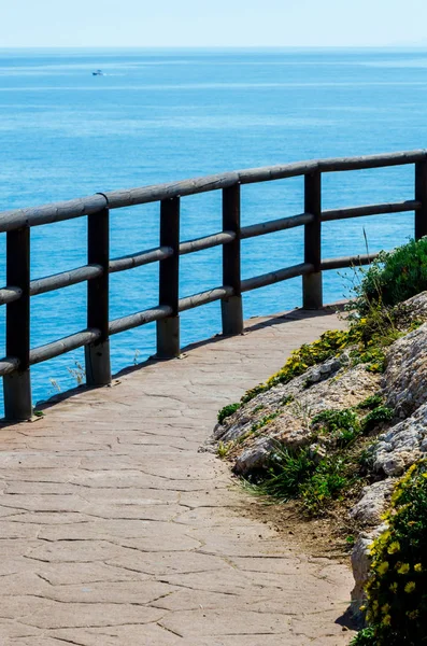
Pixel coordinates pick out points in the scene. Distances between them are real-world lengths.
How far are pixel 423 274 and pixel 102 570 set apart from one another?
4987 mm

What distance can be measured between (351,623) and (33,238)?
67.5m

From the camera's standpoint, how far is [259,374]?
14.3 metres

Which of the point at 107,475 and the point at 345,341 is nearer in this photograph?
the point at 107,475

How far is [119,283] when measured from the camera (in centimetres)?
6144

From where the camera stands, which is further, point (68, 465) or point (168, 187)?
point (168, 187)

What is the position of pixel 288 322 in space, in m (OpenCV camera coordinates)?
(0.70, -0.01, 17.52)

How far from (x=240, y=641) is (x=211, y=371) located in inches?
306

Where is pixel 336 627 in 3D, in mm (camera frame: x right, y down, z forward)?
(458, 1135, 6996)

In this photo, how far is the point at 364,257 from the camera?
59.7 ft

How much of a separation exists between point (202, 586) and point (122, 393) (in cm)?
606

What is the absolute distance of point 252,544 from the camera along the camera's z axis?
27.7 feet

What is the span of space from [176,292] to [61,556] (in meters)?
7.56

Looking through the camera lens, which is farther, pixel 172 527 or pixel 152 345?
pixel 152 345

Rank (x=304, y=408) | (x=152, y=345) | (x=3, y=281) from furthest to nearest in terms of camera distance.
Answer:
1. (x=3, y=281)
2. (x=152, y=345)
3. (x=304, y=408)

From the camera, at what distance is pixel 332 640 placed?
6.81m

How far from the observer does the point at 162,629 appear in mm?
6990

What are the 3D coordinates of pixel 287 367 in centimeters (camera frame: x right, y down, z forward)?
(48, 29, 1207)

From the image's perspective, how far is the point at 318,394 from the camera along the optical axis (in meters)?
10.6

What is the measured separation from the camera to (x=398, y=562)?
19.9ft

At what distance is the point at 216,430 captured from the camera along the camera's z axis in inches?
457

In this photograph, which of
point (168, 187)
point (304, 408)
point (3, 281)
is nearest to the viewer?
point (304, 408)

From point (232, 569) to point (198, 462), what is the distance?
2.56 meters
